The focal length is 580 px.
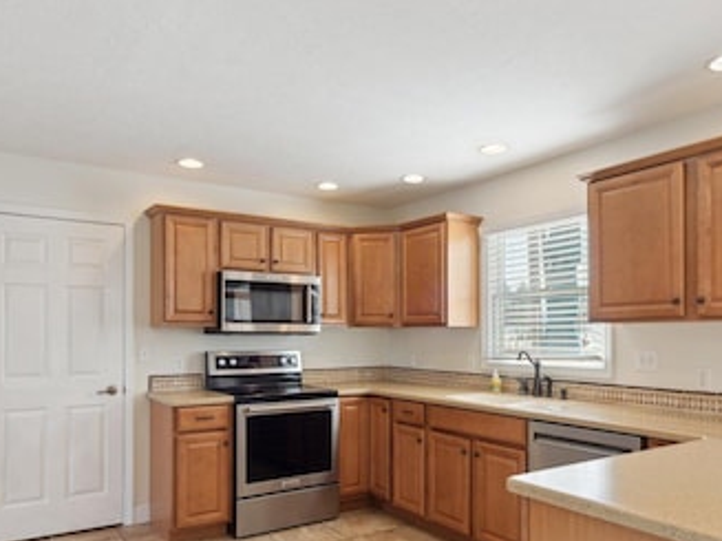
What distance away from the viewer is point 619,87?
2787 millimetres

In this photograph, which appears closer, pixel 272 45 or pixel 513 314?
pixel 272 45

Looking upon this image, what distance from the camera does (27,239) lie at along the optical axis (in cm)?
380

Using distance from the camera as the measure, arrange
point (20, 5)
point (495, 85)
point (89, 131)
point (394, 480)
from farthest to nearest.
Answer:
point (394, 480) → point (89, 131) → point (495, 85) → point (20, 5)

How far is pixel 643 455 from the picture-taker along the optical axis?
6.13 ft

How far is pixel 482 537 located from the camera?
3.24 m

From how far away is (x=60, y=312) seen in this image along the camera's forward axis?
152 inches

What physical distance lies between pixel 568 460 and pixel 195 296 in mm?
2605

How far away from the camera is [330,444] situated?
4.00 meters

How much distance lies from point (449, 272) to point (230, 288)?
1579mm

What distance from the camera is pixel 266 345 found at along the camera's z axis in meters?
4.55

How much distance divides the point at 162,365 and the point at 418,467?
1.99 meters

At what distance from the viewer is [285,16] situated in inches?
86.3

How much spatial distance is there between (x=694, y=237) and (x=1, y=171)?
4005 millimetres

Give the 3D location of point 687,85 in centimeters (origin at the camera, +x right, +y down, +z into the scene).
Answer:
(150, -83, 276)

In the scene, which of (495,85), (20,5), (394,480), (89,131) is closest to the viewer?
(20,5)

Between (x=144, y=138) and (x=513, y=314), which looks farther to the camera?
(x=513, y=314)

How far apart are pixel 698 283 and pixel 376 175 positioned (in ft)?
7.73

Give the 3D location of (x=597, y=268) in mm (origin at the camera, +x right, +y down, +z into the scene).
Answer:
(1233, 4, 3033)

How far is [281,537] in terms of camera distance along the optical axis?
143 inches

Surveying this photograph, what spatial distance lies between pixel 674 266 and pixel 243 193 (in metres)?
3.14

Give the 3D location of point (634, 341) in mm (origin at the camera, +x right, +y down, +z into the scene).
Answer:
(1552, 415, 3251)

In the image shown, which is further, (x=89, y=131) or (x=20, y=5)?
(x=89, y=131)
